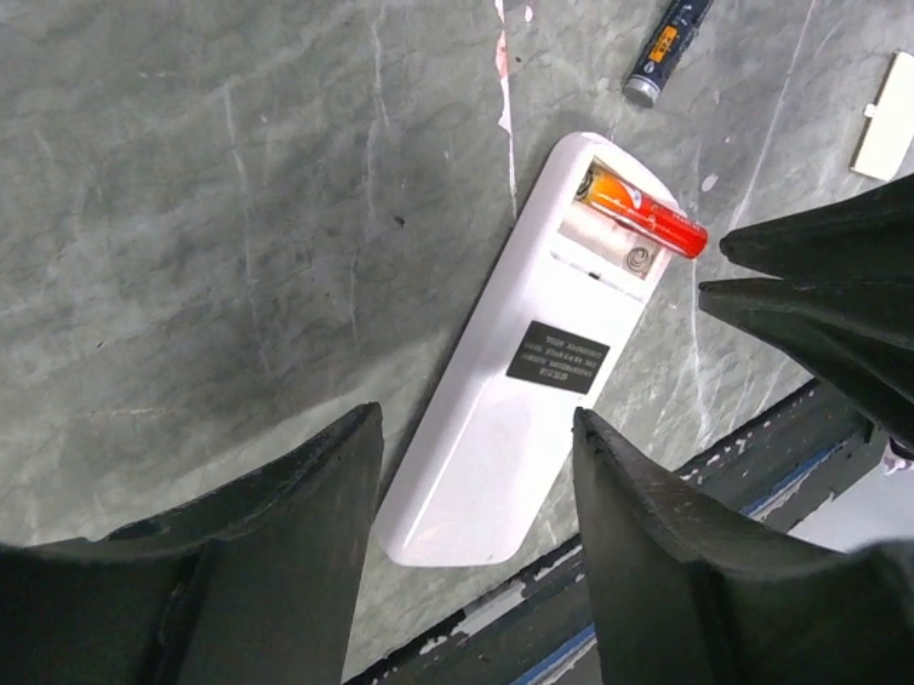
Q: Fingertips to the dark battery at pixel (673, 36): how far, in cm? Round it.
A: around 12 cm
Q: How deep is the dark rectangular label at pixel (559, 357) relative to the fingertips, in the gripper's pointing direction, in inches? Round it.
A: around 1 in
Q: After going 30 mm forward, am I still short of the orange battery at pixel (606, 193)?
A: yep
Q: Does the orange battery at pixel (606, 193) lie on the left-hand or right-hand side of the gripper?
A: right
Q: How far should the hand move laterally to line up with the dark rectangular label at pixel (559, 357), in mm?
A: 23 mm to the right
